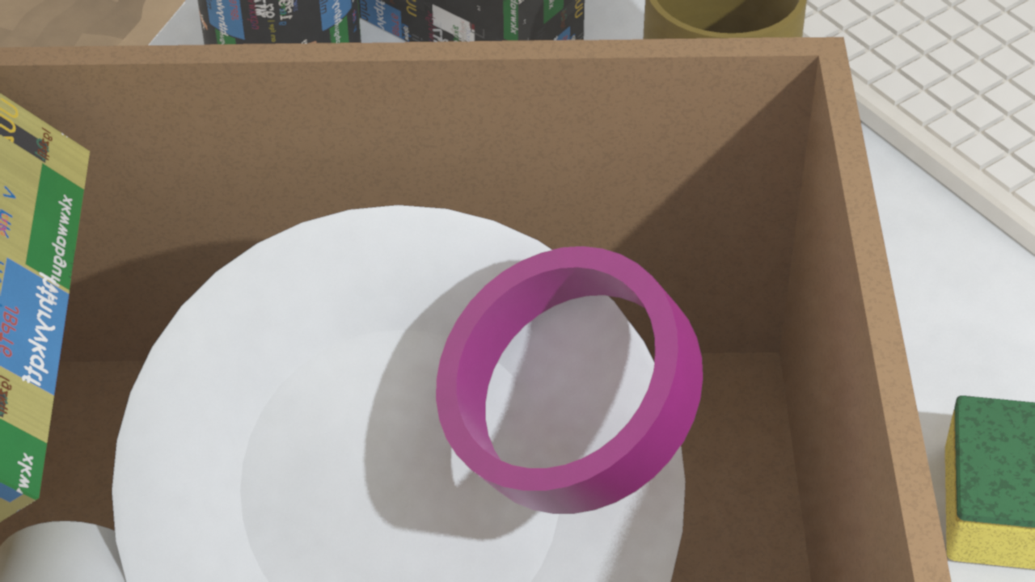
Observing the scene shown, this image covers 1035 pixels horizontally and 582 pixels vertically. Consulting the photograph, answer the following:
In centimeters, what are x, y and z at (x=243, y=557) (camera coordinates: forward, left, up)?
(73.8, 10.0, -9.7)

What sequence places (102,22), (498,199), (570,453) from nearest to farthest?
(570,453) < (498,199) < (102,22)

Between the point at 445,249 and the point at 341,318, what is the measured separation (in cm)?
4.6

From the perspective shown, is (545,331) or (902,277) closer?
(545,331)

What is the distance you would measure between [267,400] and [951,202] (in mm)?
368

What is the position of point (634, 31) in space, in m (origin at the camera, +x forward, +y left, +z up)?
(1.039, -0.060, 0.133)

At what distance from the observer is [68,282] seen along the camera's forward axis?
0.72m

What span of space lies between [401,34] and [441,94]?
26.8cm

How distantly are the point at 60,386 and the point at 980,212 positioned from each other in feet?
1.40

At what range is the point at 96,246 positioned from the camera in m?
0.83

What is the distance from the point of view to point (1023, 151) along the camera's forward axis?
0.95 m

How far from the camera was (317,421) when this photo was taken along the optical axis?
749 millimetres

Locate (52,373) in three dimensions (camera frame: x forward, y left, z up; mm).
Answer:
(693, 159, -28)

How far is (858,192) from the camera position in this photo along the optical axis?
2.326 ft

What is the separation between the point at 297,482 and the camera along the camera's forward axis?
2.444 feet

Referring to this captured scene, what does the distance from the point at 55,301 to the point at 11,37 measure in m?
1.35

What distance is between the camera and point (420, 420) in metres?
0.75

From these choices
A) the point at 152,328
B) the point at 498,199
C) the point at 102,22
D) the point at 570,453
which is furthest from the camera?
the point at 102,22

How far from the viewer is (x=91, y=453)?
844mm

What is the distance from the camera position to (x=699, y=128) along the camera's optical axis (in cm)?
78.6

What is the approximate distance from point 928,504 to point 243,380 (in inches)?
10.36

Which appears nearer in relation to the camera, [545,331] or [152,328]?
[545,331]

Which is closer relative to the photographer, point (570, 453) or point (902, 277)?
point (570, 453)
